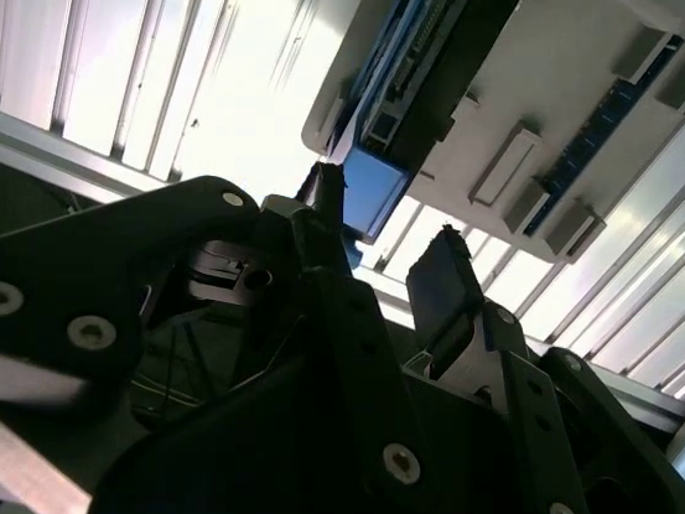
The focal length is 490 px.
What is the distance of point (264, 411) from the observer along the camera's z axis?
0.237 ft

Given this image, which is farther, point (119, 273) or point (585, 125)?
point (585, 125)

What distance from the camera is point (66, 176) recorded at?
336 millimetres

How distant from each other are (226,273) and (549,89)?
0.259 metres

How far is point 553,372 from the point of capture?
11.3 centimetres

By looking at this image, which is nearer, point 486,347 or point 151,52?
point 486,347

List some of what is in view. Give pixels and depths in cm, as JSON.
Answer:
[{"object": "disk", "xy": [435, 34], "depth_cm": 14.4}, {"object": "tray", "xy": [576, 82], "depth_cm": 28.8}]

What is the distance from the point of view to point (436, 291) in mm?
140

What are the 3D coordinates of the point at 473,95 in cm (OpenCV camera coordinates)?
(7.9, -9.7, 29.3)

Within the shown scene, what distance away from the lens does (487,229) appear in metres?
0.342

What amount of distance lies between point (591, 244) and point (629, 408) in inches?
7.27

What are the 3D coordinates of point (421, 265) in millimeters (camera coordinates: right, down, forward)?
(25, 3, 154)

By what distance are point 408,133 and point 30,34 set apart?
0.264 meters

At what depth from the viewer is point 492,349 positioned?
0.346ft

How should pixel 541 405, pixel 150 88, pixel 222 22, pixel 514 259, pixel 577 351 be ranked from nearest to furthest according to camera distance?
pixel 541 405 < pixel 222 22 < pixel 150 88 < pixel 514 259 < pixel 577 351

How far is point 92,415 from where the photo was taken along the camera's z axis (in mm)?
63

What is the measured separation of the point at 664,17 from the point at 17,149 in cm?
36.5

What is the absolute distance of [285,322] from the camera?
9.8 cm
